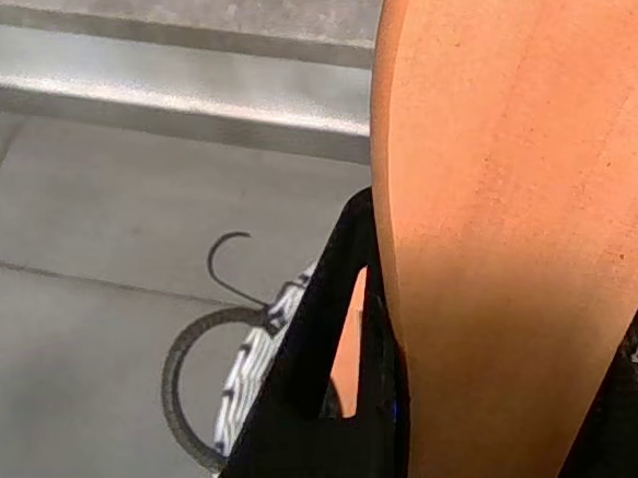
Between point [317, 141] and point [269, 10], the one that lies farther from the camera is point [317, 141].
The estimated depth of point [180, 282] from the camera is 0.988 m.
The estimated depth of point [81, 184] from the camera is 1.086 m.
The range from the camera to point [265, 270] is 0.968 m.
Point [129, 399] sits 0.936 m from the camera.
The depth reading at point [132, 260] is 1.017 m.
